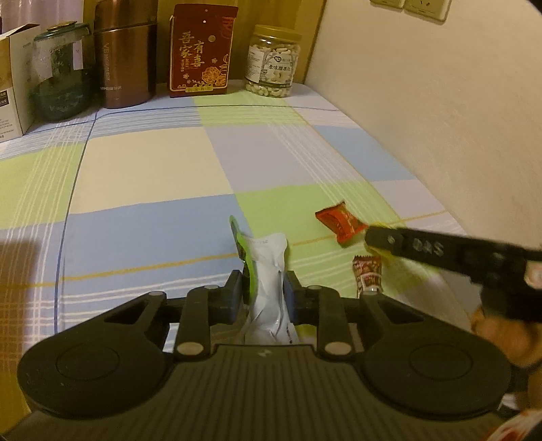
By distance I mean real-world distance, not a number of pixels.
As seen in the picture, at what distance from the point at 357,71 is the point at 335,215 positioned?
1.182 feet

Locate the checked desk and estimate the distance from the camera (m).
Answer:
(152, 170), 0.255 m

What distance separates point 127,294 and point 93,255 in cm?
5.0

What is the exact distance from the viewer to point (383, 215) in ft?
0.875

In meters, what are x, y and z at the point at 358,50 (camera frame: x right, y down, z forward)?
(0.187, -0.321, 0.396)

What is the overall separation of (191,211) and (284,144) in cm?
17.2

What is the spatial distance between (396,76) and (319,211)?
0.307 metres

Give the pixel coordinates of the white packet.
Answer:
[268, 271]

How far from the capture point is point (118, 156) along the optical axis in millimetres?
265

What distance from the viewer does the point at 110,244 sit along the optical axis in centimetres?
18.3

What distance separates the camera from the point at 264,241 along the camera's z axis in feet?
0.638

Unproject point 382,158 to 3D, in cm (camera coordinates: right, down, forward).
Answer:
(18.9, -8.9, 36.7)

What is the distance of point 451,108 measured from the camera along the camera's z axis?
26.8 centimetres

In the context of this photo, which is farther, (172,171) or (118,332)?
(172,171)

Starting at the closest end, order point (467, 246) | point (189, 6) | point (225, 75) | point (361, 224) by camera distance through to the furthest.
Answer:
point (467, 246) < point (361, 224) < point (189, 6) < point (225, 75)

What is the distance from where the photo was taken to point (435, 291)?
0.201 meters

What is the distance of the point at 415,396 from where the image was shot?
0.122 feet

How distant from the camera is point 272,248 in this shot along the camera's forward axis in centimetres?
18.7

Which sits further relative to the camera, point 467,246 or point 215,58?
point 215,58
